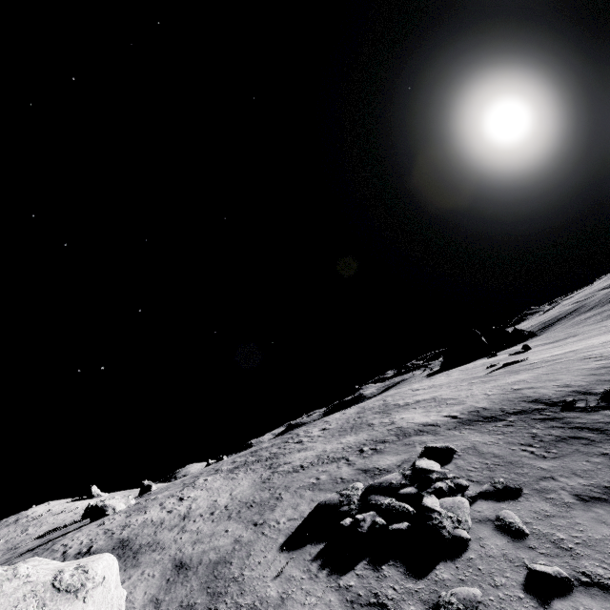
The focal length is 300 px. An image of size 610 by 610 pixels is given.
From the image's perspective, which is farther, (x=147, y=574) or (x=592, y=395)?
(x=592, y=395)

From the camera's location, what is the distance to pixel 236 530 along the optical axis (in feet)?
38.1

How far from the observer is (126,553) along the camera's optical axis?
1285cm

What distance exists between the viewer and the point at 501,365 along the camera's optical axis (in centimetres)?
3644

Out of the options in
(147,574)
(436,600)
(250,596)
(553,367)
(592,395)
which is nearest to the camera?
(436,600)

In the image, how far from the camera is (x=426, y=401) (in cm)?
2439

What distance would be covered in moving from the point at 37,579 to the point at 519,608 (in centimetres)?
967

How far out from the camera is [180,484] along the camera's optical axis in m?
25.5

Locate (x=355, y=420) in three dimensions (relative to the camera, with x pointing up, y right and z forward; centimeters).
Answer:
(-1025, 451, 2698)

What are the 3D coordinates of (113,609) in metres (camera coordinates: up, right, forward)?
(-7.67, -4.81, 7.68)

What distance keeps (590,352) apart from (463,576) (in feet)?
81.7

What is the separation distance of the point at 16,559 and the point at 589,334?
72.1 metres

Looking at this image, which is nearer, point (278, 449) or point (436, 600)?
point (436, 600)

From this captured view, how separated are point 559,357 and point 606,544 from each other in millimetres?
24134

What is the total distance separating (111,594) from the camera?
7.59 m

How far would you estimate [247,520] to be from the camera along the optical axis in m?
12.2

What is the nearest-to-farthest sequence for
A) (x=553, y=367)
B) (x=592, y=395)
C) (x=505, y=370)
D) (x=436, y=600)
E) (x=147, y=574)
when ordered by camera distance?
(x=436, y=600) < (x=147, y=574) < (x=592, y=395) < (x=553, y=367) < (x=505, y=370)

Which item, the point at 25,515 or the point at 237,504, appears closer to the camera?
the point at 237,504

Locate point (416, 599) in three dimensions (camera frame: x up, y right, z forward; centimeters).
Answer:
(-628, 238, 649)

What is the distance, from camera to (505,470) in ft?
34.3

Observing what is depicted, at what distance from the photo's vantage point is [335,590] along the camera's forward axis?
7.30m

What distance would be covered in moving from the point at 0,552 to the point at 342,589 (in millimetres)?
55905

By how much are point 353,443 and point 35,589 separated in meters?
15.8
